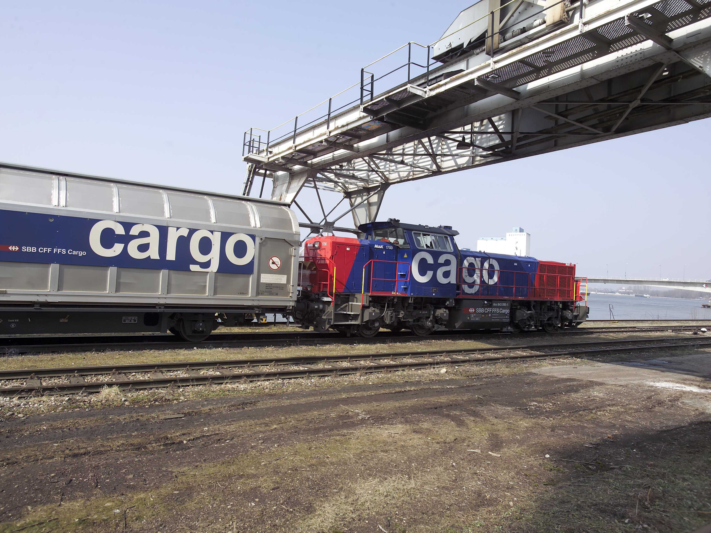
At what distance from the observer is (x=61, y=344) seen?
33.9ft

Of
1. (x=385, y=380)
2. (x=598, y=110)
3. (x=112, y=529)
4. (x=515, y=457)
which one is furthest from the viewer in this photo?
(x=598, y=110)

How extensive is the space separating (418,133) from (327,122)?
3.80 m

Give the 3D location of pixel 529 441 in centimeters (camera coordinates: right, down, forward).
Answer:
(233, 235, 599)

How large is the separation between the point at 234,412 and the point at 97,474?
2.31 m

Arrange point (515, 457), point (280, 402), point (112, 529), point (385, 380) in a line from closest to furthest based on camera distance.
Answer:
point (112, 529) → point (515, 457) → point (280, 402) → point (385, 380)

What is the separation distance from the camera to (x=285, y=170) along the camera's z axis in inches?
773

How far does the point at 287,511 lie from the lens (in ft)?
12.7

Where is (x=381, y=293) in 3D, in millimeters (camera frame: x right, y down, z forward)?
(813, 855, 14209)

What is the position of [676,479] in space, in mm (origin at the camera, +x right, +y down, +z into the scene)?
(3564, 2364, 5002)

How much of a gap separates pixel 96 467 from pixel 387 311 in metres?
10.8

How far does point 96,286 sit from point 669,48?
40.2ft

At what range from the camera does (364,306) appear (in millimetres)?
13830

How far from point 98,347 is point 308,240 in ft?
23.2

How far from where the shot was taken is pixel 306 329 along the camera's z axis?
1673 cm

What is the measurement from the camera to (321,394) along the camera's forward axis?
25.5ft

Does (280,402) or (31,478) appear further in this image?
(280,402)

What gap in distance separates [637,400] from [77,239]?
12.1 m

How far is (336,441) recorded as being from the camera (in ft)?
18.2

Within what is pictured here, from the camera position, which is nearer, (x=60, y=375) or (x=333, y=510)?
(x=333, y=510)

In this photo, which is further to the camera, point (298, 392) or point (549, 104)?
point (549, 104)

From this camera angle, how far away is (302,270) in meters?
14.3

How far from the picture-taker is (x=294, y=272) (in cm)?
1278
